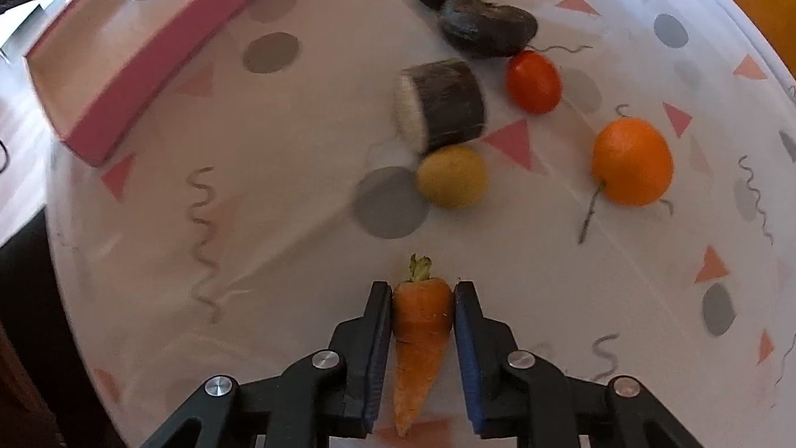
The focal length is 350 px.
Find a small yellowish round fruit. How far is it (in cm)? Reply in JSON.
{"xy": [453, 173], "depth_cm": 12.9}
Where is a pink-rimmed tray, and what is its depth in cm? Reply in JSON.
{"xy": [153, 36], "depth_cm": 12.4}
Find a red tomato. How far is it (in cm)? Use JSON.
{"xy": [533, 77], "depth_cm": 15.0}
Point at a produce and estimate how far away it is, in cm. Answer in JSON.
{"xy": [421, 301], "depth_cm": 10.9}
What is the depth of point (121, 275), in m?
0.117
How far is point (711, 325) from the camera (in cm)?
13.6
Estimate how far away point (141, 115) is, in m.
0.144
